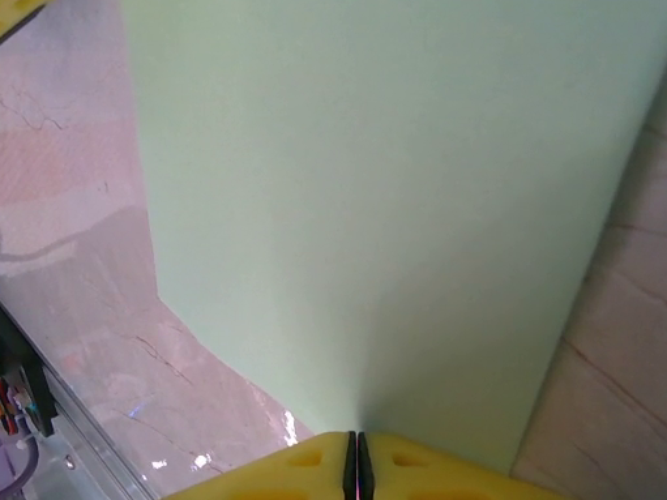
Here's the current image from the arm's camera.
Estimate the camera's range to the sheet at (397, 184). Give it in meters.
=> The depth is 0.067m.
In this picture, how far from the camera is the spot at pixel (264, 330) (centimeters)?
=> The depth is 10.5cm.
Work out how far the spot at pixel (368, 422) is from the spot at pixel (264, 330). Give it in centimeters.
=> 2.9cm
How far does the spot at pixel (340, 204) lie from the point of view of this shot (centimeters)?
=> About 7.6cm from the camera.
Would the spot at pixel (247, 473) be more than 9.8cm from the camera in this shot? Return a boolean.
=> false
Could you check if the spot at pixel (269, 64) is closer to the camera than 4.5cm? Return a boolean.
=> false
